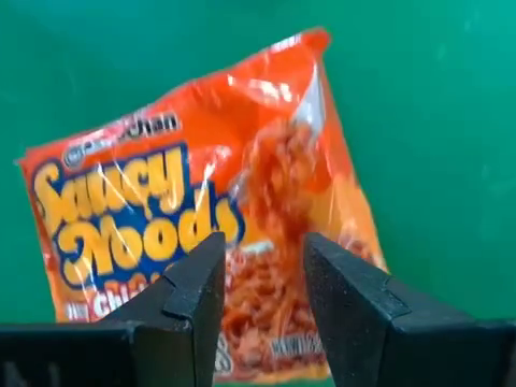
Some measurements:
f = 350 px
(1) To get my fingers lined up with the red Maruchan noodle packet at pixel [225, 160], which way and how far do I move sideways? Tell me briefly.
Solution: Maybe 1.5 centimeters left.
(2) What advance is still needed to bring the fingertips level with the red Maruchan noodle packet? Tell me briefly.
Solution: 2.4 centimeters ahead.
